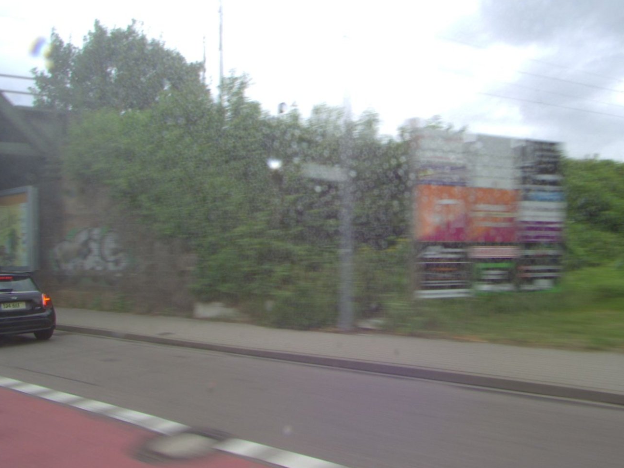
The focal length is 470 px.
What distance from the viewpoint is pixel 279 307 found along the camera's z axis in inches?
411

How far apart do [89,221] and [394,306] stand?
10905 millimetres

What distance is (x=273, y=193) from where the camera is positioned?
50.4 feet

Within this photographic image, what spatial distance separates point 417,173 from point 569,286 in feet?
17.3

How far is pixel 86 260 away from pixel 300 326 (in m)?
9.09

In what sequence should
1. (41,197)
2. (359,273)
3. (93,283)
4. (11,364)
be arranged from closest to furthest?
(11,364) < (359,273) < (93,283) < (41,197)

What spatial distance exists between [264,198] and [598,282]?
944cm

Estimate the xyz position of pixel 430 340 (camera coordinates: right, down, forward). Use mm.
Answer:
(2101, 1829, 8193)

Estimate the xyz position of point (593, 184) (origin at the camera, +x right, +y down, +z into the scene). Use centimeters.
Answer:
(1179, -201, 1889)

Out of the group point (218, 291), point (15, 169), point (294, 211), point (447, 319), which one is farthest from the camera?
point (15, 169)

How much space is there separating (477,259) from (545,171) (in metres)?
2.69

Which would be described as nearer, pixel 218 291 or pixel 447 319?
pixel 447 319

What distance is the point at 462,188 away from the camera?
32.2ft

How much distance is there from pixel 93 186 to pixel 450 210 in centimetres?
1125

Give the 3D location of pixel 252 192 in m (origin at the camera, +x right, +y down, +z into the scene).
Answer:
(-1.77, -1.20, 14.69)

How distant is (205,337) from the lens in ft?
31.4

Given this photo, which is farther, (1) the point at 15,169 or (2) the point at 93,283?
(1) the point at 15,169

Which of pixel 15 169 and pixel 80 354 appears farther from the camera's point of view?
pixel 15 169

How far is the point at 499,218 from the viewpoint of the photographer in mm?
10055

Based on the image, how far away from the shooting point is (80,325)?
463 inches

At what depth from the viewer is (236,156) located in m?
16.9

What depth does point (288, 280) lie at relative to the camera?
452 inches

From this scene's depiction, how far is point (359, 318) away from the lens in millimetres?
9649
